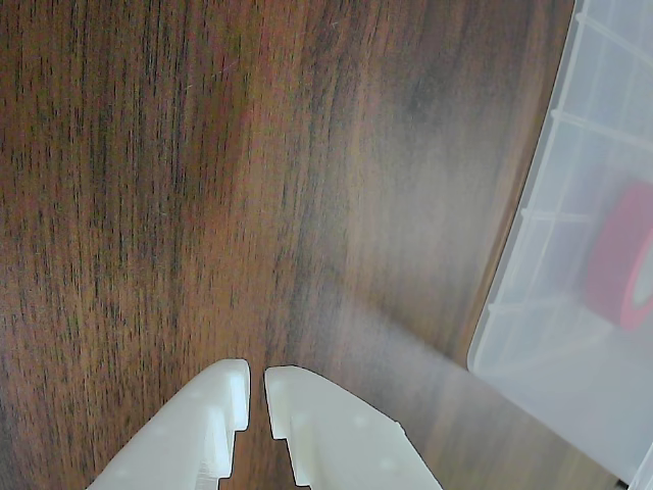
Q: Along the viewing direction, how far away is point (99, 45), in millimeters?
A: 100
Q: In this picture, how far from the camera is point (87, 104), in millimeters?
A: 104
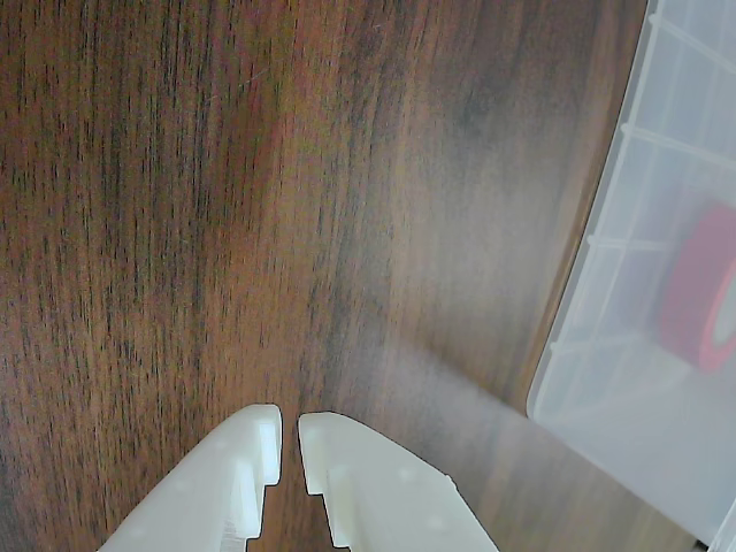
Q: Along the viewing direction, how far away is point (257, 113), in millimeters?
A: 120
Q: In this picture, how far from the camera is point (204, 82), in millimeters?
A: 111
